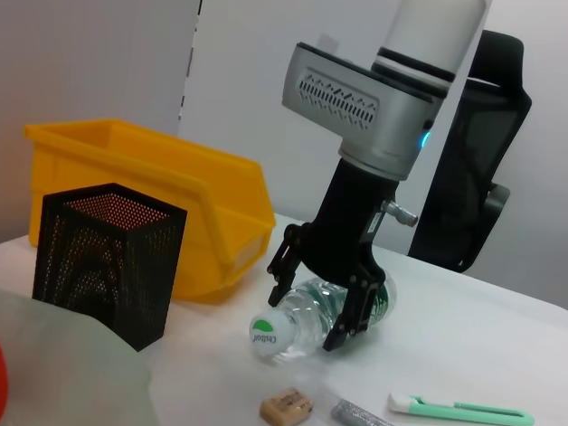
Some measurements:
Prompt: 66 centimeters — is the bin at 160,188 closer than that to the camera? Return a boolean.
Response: True

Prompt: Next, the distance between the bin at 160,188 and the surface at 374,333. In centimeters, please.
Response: 25 centimeters

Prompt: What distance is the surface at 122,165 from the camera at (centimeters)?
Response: 48 centimeters

